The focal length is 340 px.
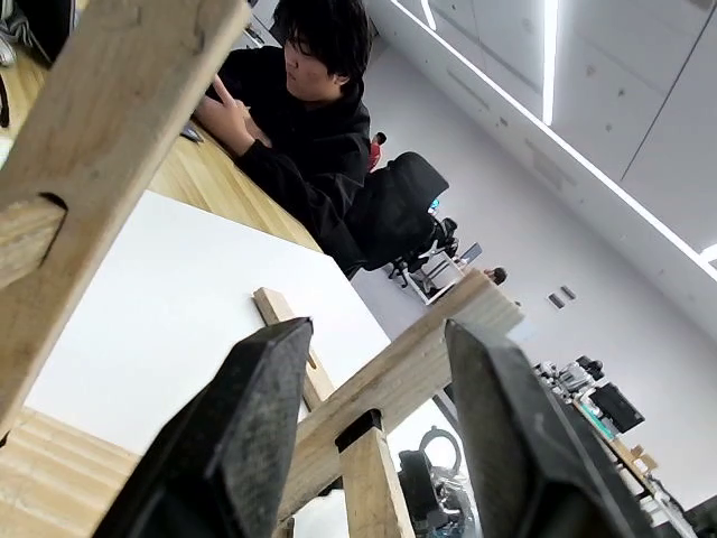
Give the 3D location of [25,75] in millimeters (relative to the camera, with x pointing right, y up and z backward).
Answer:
(-382, 244, -367)

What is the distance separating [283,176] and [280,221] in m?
0.13

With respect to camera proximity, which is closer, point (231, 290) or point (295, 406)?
point (295, 406)

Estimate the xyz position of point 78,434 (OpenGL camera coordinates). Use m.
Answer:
(-0.168, -0.081, -0.196)

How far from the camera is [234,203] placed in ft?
1.94

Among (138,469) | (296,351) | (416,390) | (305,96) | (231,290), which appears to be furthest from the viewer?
(305,96)

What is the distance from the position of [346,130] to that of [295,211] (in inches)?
10.20

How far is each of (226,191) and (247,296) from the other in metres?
0.27

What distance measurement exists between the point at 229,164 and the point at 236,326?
1.549 ft

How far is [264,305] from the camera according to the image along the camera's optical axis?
0.42m

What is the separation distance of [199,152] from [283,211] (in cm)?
20.2

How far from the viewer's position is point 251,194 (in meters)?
0.69

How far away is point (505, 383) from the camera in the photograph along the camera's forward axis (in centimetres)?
6.5

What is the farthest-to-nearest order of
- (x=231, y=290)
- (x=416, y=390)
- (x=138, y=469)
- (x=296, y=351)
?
(x=231, y=290), (x=416, y=390), (x=296, y=351), (x=138, y=469)

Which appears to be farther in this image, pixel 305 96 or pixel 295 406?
pixel 305 96

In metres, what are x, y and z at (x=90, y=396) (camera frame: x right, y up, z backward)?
(-0.178, -0.065, -0.216)

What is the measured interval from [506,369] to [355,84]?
93.2 cm

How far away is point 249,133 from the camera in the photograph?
2.534 feet

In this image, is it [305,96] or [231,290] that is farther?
[305,96]

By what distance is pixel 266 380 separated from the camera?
0.222 ft

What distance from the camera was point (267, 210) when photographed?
0.70 metres

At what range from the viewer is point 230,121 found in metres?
0.73

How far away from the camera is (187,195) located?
0.48 m
